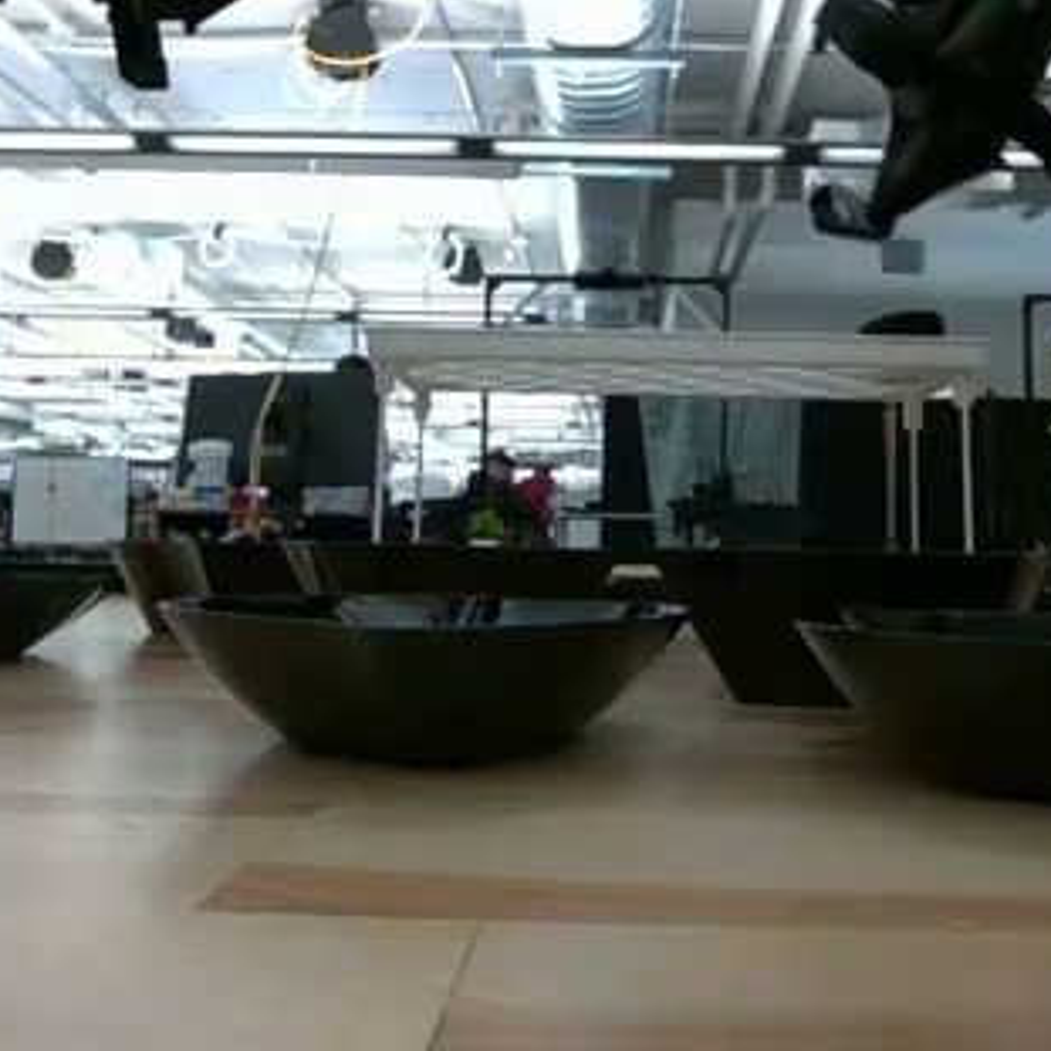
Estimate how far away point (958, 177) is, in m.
0.608
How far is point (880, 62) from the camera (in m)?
0.542
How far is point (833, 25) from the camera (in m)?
0.561
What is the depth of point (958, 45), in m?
0.576
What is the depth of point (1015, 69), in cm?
56.7
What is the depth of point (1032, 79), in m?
0.574
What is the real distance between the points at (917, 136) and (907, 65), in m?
0.066
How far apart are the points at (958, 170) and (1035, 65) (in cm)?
6.4
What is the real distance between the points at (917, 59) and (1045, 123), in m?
0.120
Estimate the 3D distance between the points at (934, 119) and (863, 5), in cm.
7.4
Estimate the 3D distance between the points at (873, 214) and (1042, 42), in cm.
12.4
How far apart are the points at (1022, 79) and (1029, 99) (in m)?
0.014
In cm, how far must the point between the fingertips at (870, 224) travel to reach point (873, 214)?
1.0
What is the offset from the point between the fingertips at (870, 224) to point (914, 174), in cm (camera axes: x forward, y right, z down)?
-4.0, 1.5, -2.0
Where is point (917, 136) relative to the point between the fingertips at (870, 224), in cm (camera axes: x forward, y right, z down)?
-3.6, 1.7, -4.1
